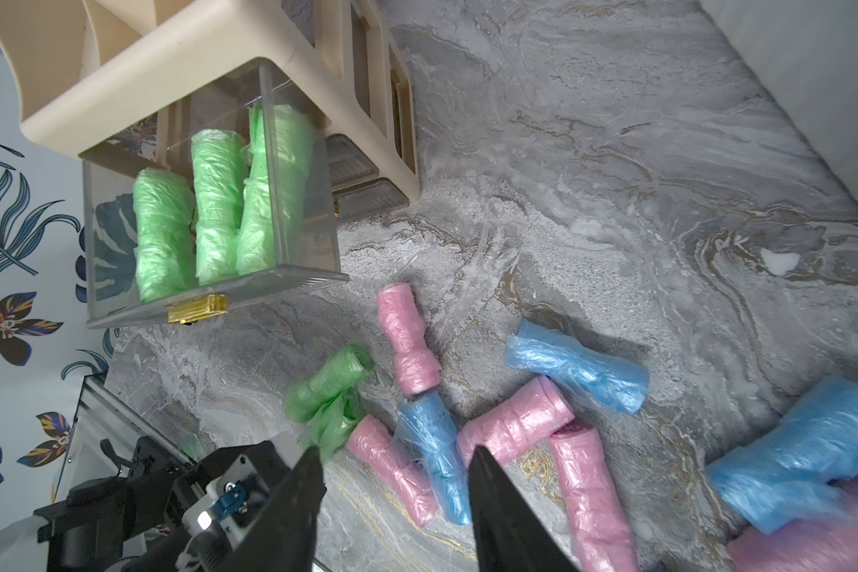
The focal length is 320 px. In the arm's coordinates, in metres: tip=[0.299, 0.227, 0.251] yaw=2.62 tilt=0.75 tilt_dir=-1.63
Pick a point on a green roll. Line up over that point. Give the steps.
Green roll: pixel (346, 368)
Going straight down, the gripper lands at: (494, 385)
Error right in the image ≈ -0.149 m
Error up in the image ≈ 0.012 m
Image right, in the arm's axes = (cos(yaw), sin(yaw)) = (cos(2.62), sin(2.62)) = (-0.867, 0.498)
Image up, in the arm's axes = (-sin(yaw), cos(yaw)) = (-0.498, -0.867)
Move = error right · image right + error up · image up = -0.149 · (-0.867, 0.498) + 0.012 · (-0.498, -0.867) = (0.123, -0.085) m
Target = tip + move = (0.299, 0.227) + (0.123, -0.085) = (0.422, 0.142) m
Distance to move = √(0.123² + (-0.085)²) = 0.150 m
Lined up already (within 0.02 m)? 0.150 ≥ 0.02, so no
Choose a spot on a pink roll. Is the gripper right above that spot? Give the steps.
Pink roll: pixel (601, 532)
Going straight down, the gripper lands at: (494, 385)
Error right in the image ≈ 0.076 m
Error up in the image ≈ -0.094 m
Image right, in the arm's axes = (cos(yaw), sin(yaw)) = (cos(2.62), sin(2.62)) = (-0.867, 0.498)
Image up, in the arm's axes = (-sin(yaw), cos(yaw)) = (-0.498, -0.867)
Move = error right · image right + error up · image up = 0.076 · (-0.867, 0.498) + (-0.094) · (-0.498, -0.867) = (-0.019, 0.119) m
Target = tip + move = (0.299, 0.227) + (-0.019, 0.119) = (0.280, 0.346) m
Distance to move = √((-0.019)² + 0.119²) = 0.121 m
Lined up (within 0.02 m)? 0.121 ≥ 0.02, so no
